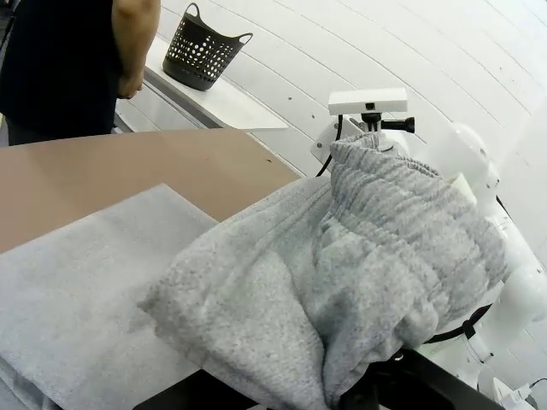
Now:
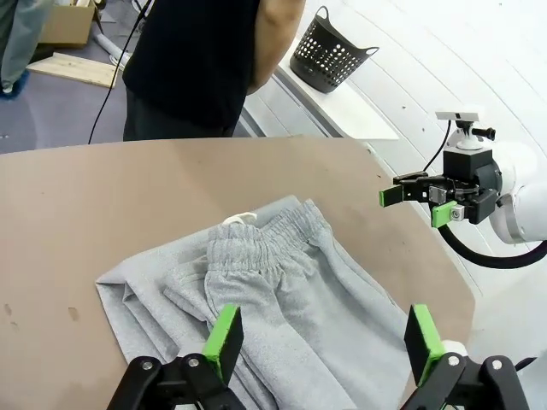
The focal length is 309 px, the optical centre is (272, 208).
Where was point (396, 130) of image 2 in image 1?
[283, 120]
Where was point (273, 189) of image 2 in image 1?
[144, 182]
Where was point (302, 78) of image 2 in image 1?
[177, 79]
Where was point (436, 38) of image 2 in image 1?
[314, 24]
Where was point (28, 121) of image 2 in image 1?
out of view
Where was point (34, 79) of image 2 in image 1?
out of view
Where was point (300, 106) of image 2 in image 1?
[185, 117]
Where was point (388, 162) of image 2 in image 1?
[283, 155]
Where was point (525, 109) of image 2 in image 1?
[413, 76]
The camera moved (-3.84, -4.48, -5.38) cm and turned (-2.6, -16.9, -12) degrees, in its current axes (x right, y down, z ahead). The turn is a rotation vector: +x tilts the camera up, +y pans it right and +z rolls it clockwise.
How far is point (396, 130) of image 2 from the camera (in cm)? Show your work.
Same point in image 1: (283, 120)
Lens distortion: too large to triangulate
Depth by eye ≈ 172.2 cm
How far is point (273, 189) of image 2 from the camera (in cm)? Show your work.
Same point in image 1: (144, 182)
Lens distortion: too large to triangulate
Depth by eye ≈ 45.7 cm
